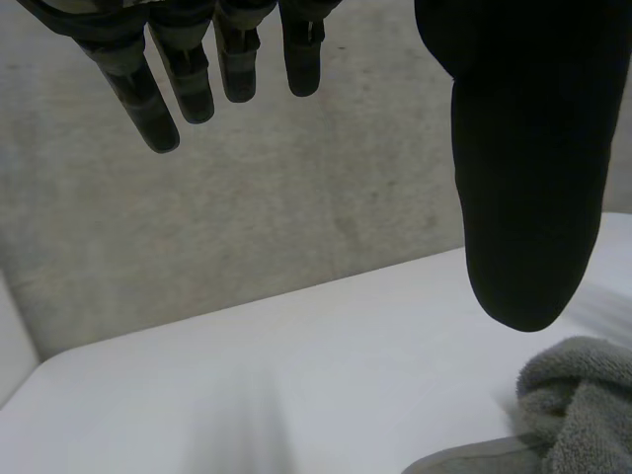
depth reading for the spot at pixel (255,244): 74.0 cm
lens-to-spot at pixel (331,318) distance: 64.3 cm
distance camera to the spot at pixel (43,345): 68.7 cm
